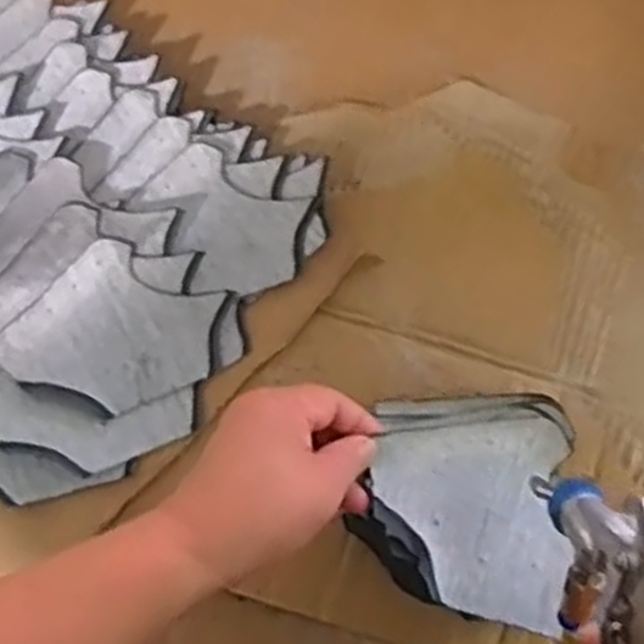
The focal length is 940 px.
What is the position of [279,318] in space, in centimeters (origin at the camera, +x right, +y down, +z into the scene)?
(-2.7, -0.3, 60.7)

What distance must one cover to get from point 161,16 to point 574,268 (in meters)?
0.34

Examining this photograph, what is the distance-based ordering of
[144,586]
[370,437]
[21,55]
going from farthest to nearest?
[21,55] > [370,437] > [144,586]

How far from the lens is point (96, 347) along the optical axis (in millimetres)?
596

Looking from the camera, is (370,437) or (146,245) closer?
(370,437)

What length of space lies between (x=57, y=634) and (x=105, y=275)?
0.856 ft

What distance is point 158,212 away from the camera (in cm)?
59.9

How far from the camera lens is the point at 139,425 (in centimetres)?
59.3

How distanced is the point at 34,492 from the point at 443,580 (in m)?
0.26

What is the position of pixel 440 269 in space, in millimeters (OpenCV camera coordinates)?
(77, -35, 613)

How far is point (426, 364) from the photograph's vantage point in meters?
0.61

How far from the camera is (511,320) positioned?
61.3 centimetres

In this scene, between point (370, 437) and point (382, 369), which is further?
point (382, 369)

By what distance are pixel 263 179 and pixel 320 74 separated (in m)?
0.11

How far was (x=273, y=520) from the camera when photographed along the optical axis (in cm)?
43.3

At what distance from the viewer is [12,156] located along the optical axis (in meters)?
0.61

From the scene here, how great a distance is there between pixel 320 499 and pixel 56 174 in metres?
0.29

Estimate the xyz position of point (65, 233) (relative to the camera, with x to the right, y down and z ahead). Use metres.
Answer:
(-0.162, -0.057, 0.598)

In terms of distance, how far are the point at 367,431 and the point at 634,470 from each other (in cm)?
20.0

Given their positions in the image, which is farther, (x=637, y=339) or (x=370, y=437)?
(x=637, y=339)

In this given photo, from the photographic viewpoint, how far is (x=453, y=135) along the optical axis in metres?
0.63

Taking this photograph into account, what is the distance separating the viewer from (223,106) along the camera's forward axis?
652mm

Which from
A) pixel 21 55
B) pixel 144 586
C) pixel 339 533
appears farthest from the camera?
pixel 21 55
